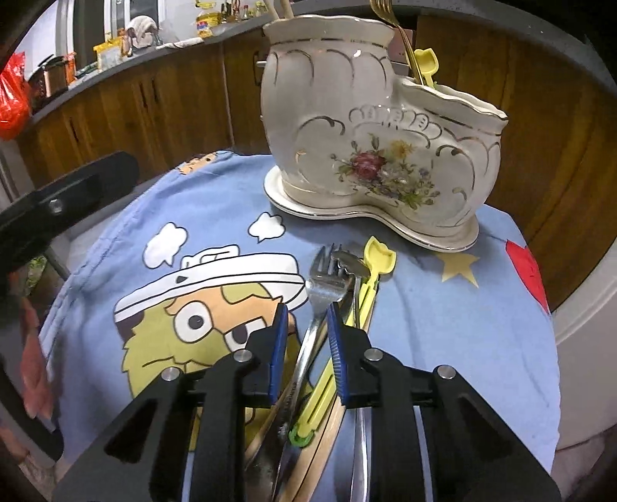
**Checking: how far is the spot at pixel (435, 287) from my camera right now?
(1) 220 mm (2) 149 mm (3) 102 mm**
2

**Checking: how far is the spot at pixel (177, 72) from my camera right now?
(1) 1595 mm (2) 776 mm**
2

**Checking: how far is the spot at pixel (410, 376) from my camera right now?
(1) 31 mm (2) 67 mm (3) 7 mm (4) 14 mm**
2

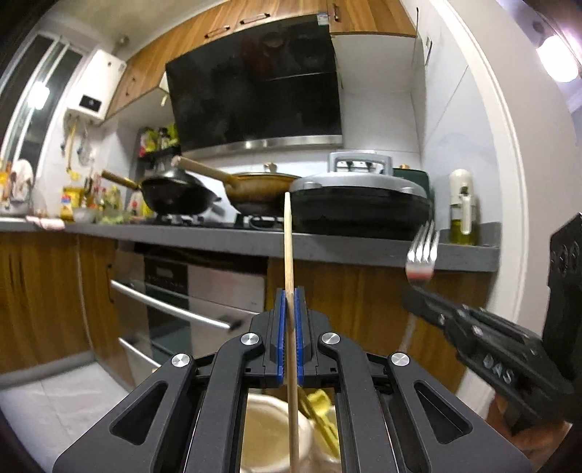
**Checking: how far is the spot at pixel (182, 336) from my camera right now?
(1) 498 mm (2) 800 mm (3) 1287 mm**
1

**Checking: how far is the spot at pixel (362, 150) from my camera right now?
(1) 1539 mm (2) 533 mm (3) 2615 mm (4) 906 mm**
4

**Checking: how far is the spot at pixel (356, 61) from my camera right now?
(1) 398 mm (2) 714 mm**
2

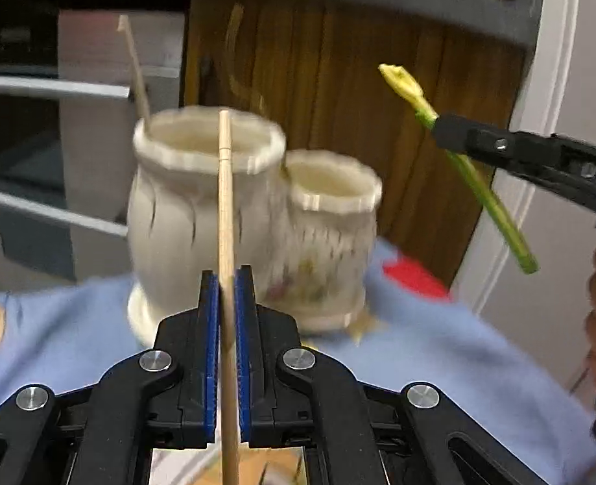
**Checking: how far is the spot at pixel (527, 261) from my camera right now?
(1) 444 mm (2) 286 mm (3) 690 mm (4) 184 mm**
4

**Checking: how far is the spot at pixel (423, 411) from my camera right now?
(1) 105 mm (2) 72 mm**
2

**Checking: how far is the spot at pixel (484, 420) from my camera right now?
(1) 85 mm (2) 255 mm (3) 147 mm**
2

